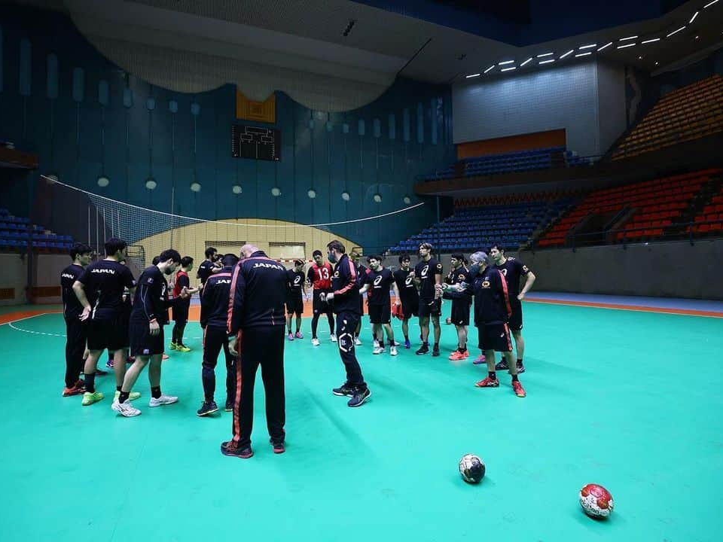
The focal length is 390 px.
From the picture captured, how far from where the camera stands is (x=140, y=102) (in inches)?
861

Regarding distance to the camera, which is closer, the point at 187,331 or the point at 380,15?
the point at 187,331

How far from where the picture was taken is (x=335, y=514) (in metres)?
2.82

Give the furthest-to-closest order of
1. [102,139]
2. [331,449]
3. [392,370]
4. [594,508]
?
1. [102,139]
2. [392,370]
3. [331,449]
4. [594,508]

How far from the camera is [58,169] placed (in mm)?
19845

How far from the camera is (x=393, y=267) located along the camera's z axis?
79.7ft

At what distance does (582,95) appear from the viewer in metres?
28.3

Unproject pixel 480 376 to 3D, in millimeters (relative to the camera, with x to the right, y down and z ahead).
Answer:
(1928, 1731, 6553)

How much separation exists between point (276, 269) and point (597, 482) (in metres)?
3.36

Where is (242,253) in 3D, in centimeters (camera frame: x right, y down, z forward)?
(-129, -19, 418)

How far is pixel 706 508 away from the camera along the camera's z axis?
2943 millimetres

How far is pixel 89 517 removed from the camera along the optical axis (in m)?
2.77

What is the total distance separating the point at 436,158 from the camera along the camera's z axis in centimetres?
3122

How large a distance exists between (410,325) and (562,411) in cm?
758

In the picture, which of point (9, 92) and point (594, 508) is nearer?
point (594, 508)

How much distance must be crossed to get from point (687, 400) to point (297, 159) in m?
24.1

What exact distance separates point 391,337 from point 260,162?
19.5 m

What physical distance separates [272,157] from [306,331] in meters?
16.6

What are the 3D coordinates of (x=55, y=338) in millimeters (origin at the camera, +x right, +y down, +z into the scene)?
(-7819, 1718, 9694)

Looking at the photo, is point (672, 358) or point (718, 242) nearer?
point (672, 358)

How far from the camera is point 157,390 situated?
5130 millimetres

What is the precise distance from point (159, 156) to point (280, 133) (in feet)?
24.7

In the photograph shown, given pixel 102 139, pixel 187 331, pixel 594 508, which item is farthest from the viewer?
pixel 102 139
